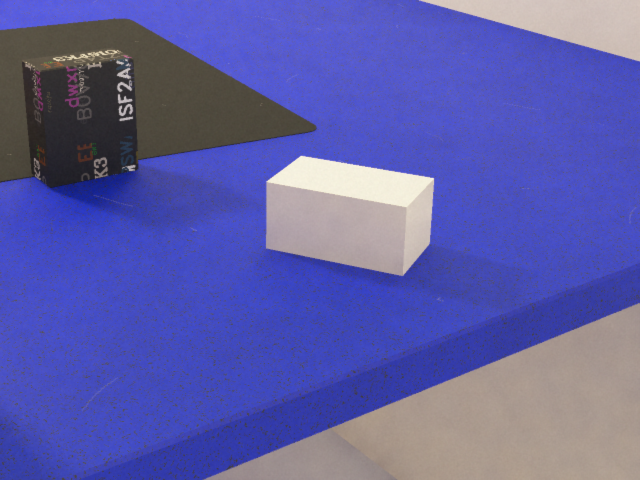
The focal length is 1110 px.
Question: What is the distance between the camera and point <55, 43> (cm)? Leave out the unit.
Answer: 111.5

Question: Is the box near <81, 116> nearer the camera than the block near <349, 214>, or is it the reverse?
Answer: block

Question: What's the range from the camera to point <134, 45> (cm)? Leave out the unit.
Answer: 111.5

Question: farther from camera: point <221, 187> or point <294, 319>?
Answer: point <221, 187>

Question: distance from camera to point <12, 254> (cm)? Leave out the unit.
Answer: 66.2

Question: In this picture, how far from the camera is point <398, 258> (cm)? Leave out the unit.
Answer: 64.5

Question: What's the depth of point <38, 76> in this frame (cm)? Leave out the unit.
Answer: 72.8

